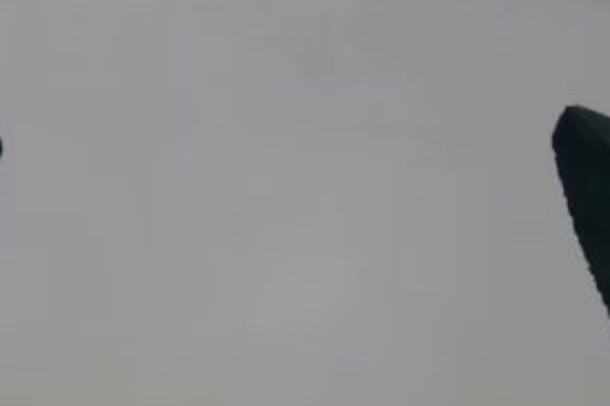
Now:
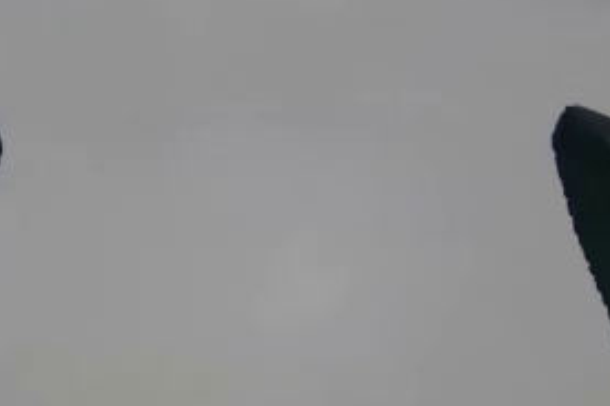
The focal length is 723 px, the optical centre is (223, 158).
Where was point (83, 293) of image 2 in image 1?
[85, 294]
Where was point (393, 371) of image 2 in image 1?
[395, 372]
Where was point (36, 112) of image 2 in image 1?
[38, 113]
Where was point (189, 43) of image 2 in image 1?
[191, 44]
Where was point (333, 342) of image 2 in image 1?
[335, 343]
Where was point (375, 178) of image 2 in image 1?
[377, 180]
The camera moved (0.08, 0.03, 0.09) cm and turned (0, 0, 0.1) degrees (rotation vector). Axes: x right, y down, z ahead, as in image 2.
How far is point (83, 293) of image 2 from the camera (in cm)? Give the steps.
Same point in image 1: (85, 294)
Lens distortion: small
Corrected for the turn = (85, 294) rotated by (0, 0, -0.1) degrees = (85, 294)
Shift in x = 85 - 83 = 2 px, too small to triangulate
Depth ~ 26.2 cm
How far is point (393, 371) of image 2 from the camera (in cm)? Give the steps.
Same point in image 1: (395, 372)
Lens distortion: small
Corrected for the turn = (395, 372) rotated by (0, 0, -0.1) degrees = (395, 372)
Shift in x = 395 - 393 = 2 px, too small to triangulate
Depth ~ 25.1 cm
